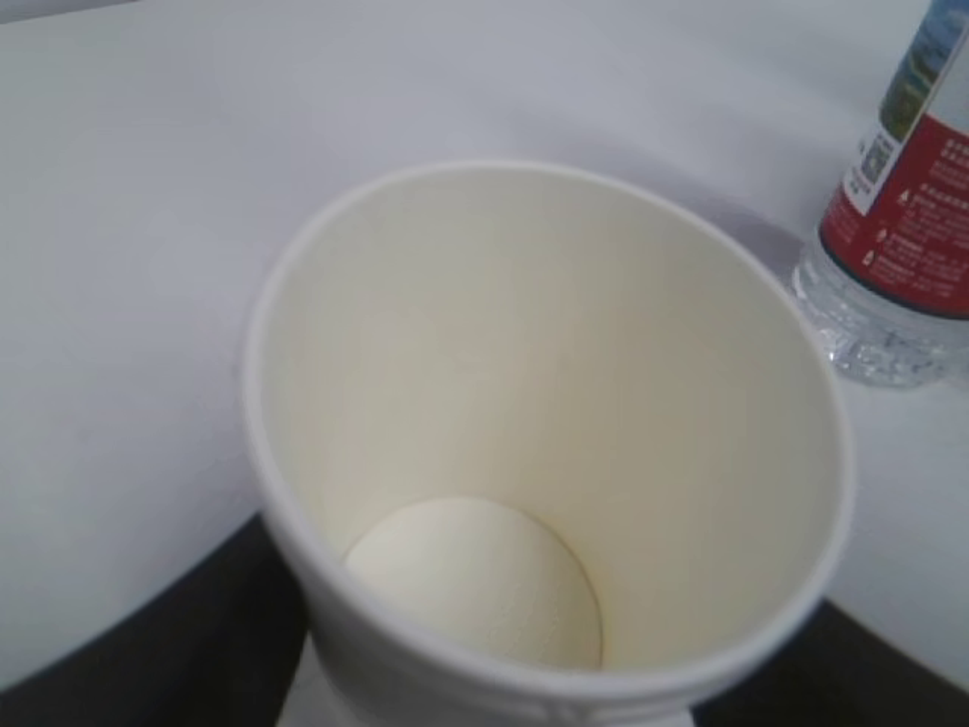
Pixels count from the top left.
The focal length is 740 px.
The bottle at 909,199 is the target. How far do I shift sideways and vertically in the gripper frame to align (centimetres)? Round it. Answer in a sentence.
It's 11 centimetres right and 3 centimetres up in the gripper's frame.
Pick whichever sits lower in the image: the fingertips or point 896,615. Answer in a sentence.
Point 896,615 is lower in the image.
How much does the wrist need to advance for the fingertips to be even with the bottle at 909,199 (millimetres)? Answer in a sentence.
The remaining forward travel before the fingers are even with the bottle at 909,199 is 108 millimetres.
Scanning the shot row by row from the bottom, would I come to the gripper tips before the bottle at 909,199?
Yes.
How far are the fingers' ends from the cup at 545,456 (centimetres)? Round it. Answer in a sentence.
The gap between the jaw tips and the cup at 545,456 is about 3 centimetres.
